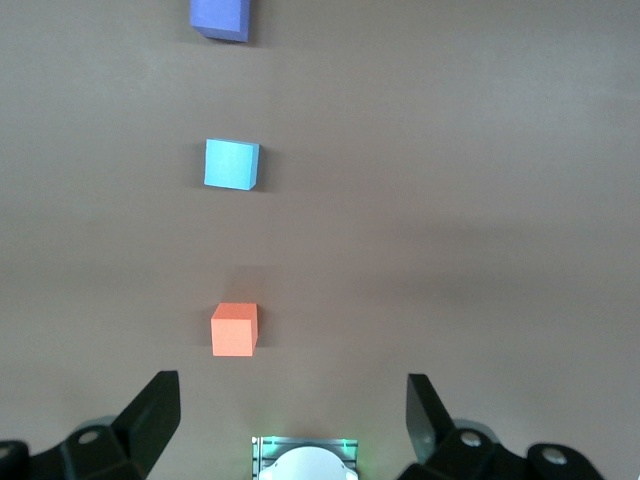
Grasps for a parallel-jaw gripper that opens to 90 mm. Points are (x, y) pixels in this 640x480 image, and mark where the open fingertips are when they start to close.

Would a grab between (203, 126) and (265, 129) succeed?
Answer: No

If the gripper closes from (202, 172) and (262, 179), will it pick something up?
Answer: Yes

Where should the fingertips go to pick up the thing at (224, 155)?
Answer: [[204, 159], [262, 167]]

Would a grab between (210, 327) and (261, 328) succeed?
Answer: Yes

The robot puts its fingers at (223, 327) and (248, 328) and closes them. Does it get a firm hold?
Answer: No

